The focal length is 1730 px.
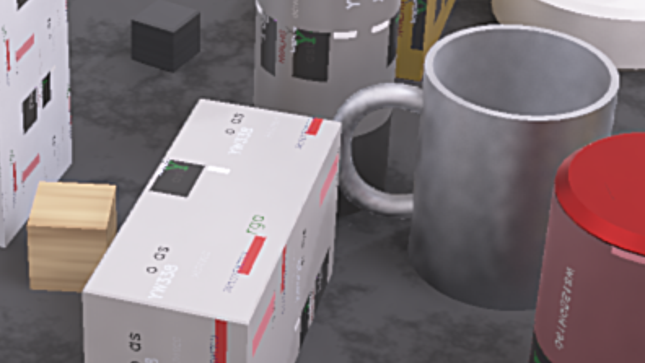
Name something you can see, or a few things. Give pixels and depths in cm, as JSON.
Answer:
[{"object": "mug", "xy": [487, 155], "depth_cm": 66.4}]

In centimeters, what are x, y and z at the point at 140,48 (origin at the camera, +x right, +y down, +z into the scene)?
(-9.0, -6.6, 84.9)

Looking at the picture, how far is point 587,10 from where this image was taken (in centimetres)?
85.2

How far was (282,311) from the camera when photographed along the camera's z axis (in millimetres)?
624

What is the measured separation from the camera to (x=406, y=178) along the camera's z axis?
779mm

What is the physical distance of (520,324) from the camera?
0.695 metres

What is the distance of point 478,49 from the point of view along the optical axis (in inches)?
28.13

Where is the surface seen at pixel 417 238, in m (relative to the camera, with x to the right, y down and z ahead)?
(0.039, 0.023, 0.713)

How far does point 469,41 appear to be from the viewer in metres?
0.710

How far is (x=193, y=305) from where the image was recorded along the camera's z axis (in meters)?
0.573

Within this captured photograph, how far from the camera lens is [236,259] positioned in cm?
59.6
